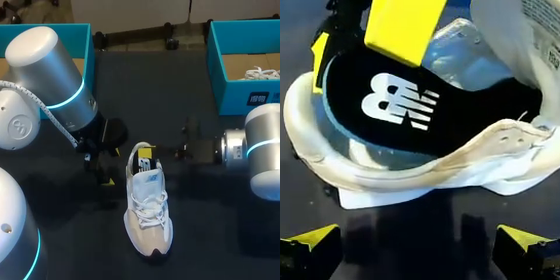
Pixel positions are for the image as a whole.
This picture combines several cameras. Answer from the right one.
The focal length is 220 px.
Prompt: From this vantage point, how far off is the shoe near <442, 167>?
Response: From the viewpoint of this photo, the shoe near <442, 167> is 4.4 inches away.

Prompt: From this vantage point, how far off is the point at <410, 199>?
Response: From the viewpoint of this photo, the point at <410, 199> is 7.4 inches away.

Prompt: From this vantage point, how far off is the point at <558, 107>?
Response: From the viewpoint of this photo, the point at <558, 107> is 3.8 inches away.

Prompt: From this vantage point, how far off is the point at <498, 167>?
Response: From the viewpoint of this photo, the point at <498, 167> is 5.5 inches away.

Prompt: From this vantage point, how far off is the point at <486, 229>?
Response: From the viewpoint of this photo, the point at <486, 229> is 7.3 inches away.

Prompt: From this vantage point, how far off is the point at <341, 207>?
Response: From the viewpoint of this photo, the point at <341, 207> is 7.4 inches away.

